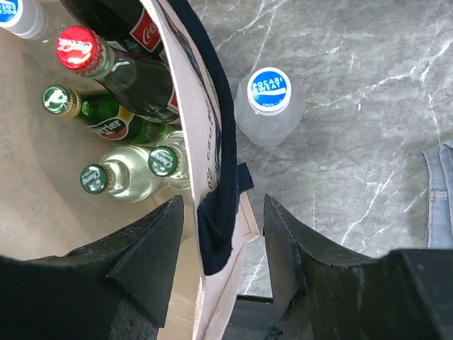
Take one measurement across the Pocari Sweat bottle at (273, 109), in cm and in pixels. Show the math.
True size ≈ 5.8 cm
Edges: (238, 91), (298, 122)
Size in the image = √((298 − 238)² + (122 − 91)²) = 68 px
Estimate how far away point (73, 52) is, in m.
0.163
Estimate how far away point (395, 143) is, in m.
0.375
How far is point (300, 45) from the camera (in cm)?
38.3
